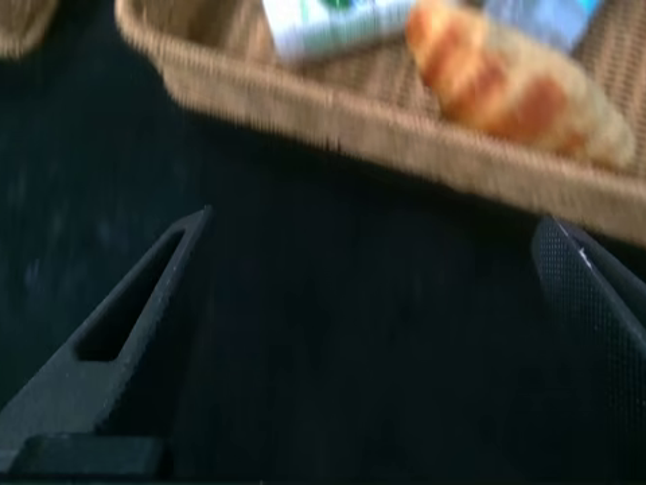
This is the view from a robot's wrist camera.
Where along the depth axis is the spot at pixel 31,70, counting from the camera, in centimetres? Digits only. 31.5
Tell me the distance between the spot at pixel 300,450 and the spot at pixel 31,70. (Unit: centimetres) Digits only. 31.5
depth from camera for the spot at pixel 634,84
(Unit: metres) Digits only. 0.281
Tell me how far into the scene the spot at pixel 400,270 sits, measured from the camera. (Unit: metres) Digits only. 0.276
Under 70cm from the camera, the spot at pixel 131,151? Yes.
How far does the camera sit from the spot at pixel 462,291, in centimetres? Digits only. 27.1
